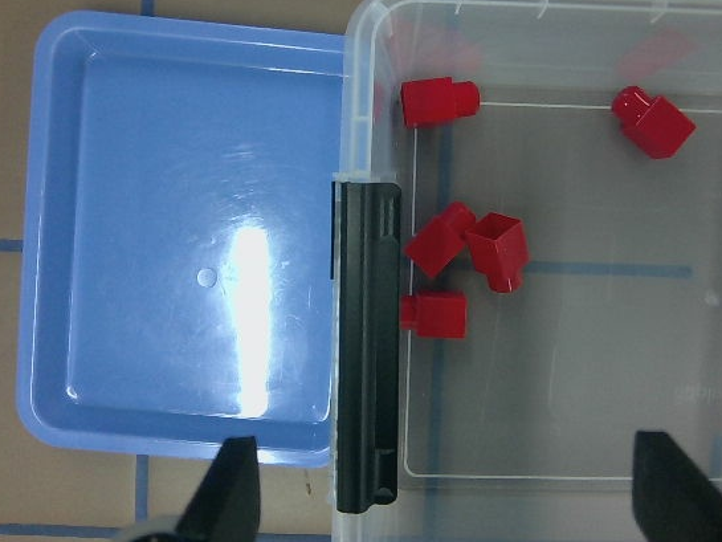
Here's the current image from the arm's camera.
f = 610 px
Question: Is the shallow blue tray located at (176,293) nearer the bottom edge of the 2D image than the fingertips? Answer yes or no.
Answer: No.

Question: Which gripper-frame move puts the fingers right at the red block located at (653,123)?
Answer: Right by 17.9 cm, up by 10.0 cm, forward by 31.4 cm.

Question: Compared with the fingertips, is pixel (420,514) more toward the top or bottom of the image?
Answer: Bottom.

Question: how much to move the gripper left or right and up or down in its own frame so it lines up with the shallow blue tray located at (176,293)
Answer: Left by 19.0 cm, down by 3.4 cm.

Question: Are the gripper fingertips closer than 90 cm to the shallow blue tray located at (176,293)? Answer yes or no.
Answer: Yes.

